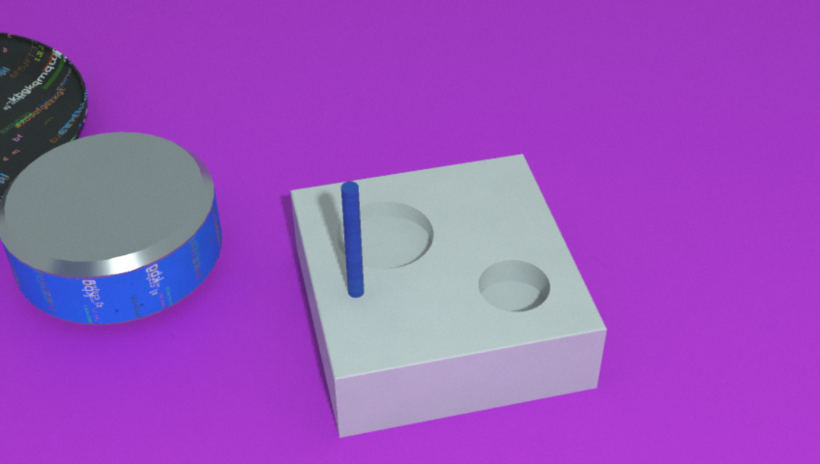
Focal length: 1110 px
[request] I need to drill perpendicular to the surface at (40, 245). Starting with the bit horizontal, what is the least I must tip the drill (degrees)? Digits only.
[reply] 90
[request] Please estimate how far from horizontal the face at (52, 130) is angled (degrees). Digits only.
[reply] 1
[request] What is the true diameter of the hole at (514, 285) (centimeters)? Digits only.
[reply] 2.6
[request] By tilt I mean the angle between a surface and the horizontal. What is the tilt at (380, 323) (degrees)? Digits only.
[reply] 0
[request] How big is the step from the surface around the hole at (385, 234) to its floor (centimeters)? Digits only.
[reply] 0.8
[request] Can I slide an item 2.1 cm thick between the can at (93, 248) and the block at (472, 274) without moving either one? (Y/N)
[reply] Y
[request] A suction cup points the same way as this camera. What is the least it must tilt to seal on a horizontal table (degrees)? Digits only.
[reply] 46
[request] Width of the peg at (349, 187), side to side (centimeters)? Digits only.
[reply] 0.6
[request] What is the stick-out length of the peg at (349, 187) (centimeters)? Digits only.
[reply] 5.1
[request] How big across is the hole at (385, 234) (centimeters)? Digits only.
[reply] 3.7
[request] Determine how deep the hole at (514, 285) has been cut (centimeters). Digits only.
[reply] 1.1
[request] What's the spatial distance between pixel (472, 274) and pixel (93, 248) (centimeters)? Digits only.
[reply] 14.2
